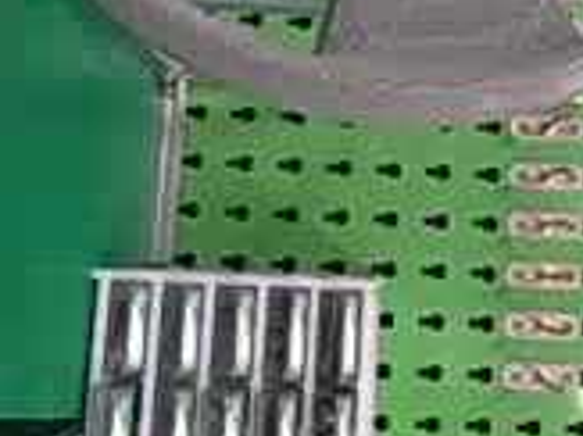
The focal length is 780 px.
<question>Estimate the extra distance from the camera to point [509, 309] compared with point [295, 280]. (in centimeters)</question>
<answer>11.5</answer>
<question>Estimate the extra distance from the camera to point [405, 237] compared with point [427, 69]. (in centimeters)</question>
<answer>53.9</answer>
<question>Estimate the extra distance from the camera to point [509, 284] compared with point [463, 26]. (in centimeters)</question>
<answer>50.8</answer>
